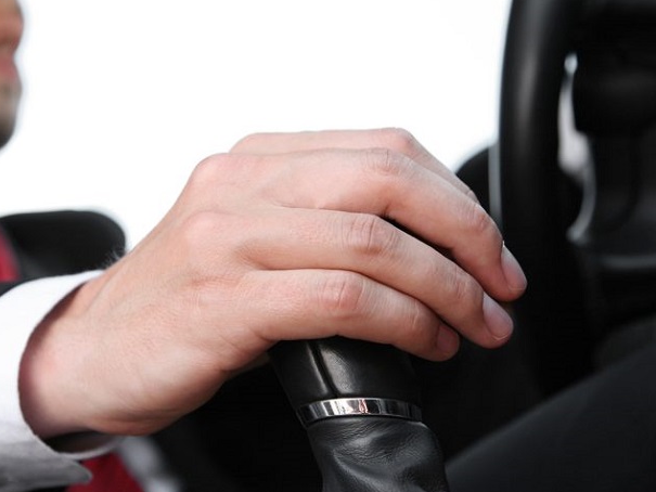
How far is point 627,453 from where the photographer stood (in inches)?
22.7

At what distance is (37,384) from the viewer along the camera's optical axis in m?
0.56

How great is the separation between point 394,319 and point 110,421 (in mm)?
185

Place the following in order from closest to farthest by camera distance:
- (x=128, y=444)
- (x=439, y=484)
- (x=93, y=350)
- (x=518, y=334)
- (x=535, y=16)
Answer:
1. (x=439, y=484)
2. (x=93, y=350)
3. (x=535, y=16)
4. (x=518, y=334)
5. (x=128, y=444)

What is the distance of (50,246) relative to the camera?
1.40 metres

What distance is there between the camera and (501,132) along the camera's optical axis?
29.6 inches

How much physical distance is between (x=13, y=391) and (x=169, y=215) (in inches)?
6.0

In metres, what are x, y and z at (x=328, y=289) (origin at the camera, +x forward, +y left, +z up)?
(0.41, 0.00, -0.02)

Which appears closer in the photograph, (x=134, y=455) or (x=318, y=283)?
(x=318, y=283)

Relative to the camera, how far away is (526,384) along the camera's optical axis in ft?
2.95

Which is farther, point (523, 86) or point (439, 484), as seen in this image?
point (523, 86)

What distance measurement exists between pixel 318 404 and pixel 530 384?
1.66ft

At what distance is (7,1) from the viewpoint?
4.85ft

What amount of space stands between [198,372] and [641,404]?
10.4 inches

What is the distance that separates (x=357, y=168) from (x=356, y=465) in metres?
0.11

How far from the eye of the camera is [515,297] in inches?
18.4

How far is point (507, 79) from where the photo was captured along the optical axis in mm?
738

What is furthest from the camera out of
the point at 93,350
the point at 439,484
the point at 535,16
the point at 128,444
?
the point at 128,444

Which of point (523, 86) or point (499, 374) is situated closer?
point (523, 86)

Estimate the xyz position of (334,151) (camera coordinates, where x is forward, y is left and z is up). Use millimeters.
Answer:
(429, -3, 38)

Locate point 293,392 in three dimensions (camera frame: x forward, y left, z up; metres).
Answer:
(0.42, 0.01, -0.06)

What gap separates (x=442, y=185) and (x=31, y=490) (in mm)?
343

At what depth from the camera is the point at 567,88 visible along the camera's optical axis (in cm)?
79
